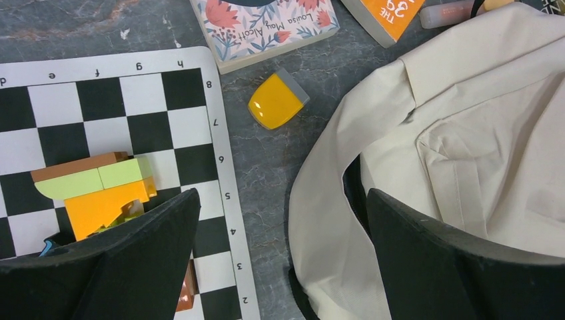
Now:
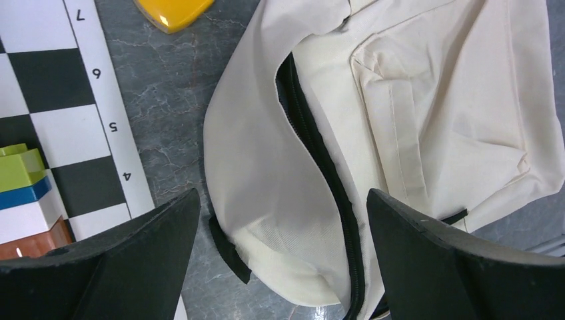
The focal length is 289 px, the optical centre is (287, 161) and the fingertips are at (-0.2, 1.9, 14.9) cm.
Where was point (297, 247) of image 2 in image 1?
[357, 307]
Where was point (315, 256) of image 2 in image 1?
[372, 317]
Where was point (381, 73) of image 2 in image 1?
[446, 153]
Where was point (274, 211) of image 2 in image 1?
[340, 273]
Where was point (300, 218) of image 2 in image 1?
[361, 283]
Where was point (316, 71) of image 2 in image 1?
[384, 153]
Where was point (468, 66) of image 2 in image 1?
[542, 146]
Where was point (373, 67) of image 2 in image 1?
[438, 149]
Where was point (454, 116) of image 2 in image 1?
[527, 194]
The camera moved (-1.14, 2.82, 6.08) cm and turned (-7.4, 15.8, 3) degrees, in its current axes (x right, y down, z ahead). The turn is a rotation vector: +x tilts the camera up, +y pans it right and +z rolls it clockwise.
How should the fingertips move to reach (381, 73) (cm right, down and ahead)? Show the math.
Same point in image 1: (446, 153)
Lens distortion: small
With the camera's turn undone = (446, 153) rotated by (7.4, -15.8, -3) degrees = (354, 112)
Disparity in y = 112 − 73 = 39 px
Pixels from centre = 112 − 161 = -49 px
Depth = (focal length × move down − pixels from centre × move ahead) ÷ disparity = (289 × 2.82 − (-49) × 6.08) ÷ 39 = (814.98 − (-297.92)) ÷ 39 = 1112.9 ÷ 39 = 28.5 cm
Right of the camera = (x − centre x) × depth ÷ focal length = (381 − 287) × 28.5 ÷ 289 = 9.3 cm
Down from the camera = (y − centre y) × depth ÷ focal length = (73 − 161) × 28.5 ÷ 289 = -8.7 cm
Offset = (right, down, depth) − fingertips = (9.3, -8.7, 28.5) − (-0.2, 1.9, 14.9) = (9.5, -10.6, 13.6) cm
Between the fingers? no
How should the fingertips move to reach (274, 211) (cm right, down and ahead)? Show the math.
Same point in image 1: (340, 273)
Lens distortion: small
With the camera's turn undone = (340, 273) rotated by (7.4, -15.8, -3) degrees = (264, 230)
Disparity in y = 230 − 211 = 19 px
Pixels from centre = 230 − 161 = 69 px
Depth = (focal length × move down − pixels from centre × move ahead) ÷ disparity = (289 × 2.82 − 69 × 6.08) ÷ 19 = (814.98 − 419.52) ÷ 19 = 395.46 ÷ 19 = 20.8 cm
Right of the camera = (x − centre x) × depth ÷ focal length = (274 − 287) × 20.8 ÷ 289 = -0.9 cm
Down from the camera = (y − centre y) × depth ÷ focal length = (211 − 161) × 20.8 ÷ 289 = 3.6 cm
Offset = (right, down, depth) − fingertips = (-0.9, 3.6, 20.8) − (-0.2, 1.9, 14.9) = (-0.7, 1.7, 5.9) cm
Between the fingers? no
